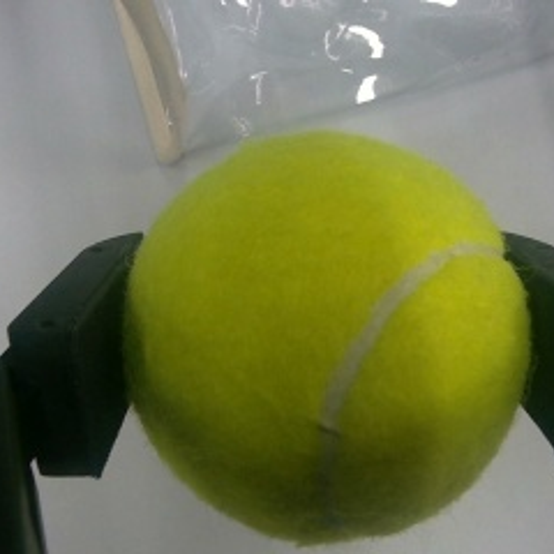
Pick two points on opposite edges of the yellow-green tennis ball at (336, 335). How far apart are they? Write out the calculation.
Real span ≈ 6.3 cm
Opposite edges: (128, 362), (524, 311)
Span in pixels = √((524 − 128)² + (362 − 311)²) = 399 px
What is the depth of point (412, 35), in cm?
24.4
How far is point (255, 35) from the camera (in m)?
0.249
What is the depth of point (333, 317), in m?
0.063
